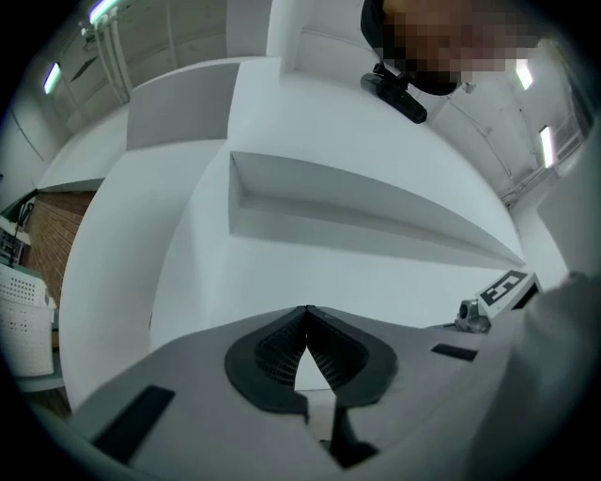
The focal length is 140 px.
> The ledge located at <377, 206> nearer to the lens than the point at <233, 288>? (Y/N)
N.
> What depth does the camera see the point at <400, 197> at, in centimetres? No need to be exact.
36 cm.
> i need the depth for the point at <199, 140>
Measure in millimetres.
244 mm.
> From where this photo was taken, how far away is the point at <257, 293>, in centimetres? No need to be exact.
32 cm.
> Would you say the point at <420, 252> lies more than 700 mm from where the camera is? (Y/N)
N.
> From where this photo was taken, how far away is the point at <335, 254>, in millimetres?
397 mm.
